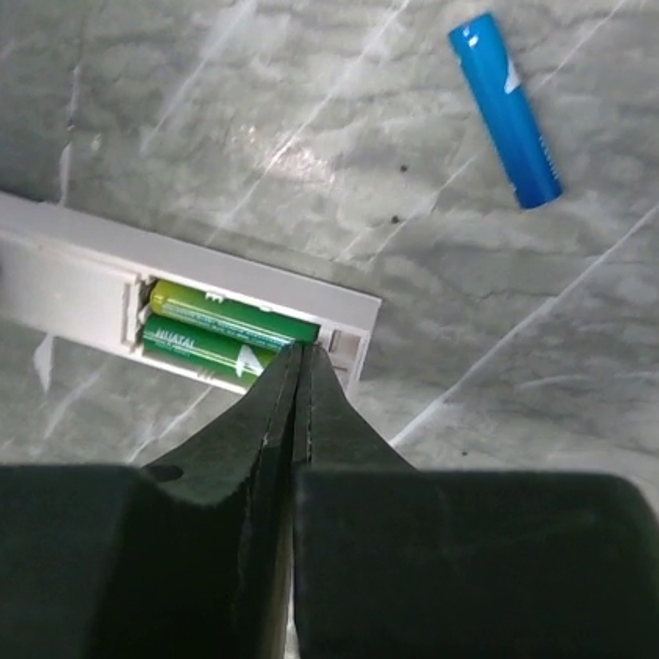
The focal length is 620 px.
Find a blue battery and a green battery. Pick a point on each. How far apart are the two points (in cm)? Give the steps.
Blue battery: at (478, 43), depth ~ 12.7 cm
Green battery: at (248, 324), depth ~ 15.8 cm
Offset across the image ~ 7.9 cm
Depth offset = 15.8 - 12.7 = 3.1 cm
Total distance = sqrt(offset across the image**2 + depth offset**2) = sqrt(7.9**2 + 3.1**2) = 8.5 cm
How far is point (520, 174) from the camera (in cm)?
13.7
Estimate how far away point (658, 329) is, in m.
0.152
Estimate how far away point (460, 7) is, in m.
0.134
